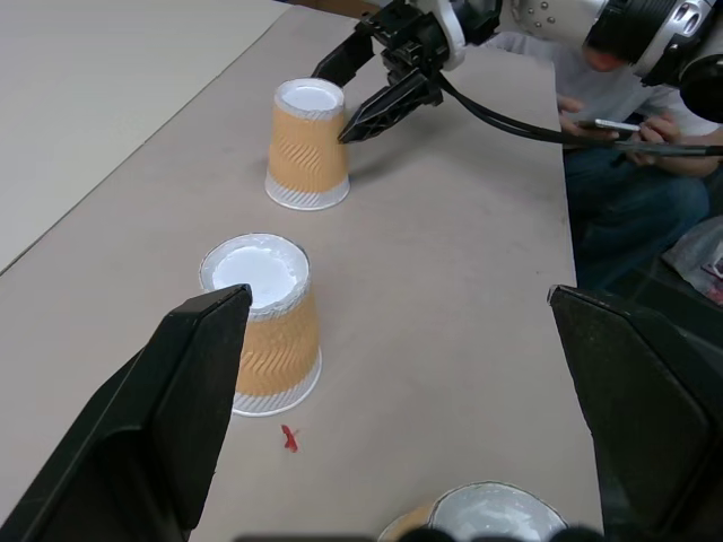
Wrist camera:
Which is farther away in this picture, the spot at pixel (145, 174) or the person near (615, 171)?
the person near (615, 171)
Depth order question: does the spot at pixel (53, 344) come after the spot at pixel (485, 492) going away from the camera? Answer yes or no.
yes
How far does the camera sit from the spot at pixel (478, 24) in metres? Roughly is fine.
0.33 metres
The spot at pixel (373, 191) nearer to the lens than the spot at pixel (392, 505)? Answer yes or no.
no
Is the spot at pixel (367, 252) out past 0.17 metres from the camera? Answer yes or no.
yes
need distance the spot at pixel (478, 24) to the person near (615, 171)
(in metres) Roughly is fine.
0.83 metres
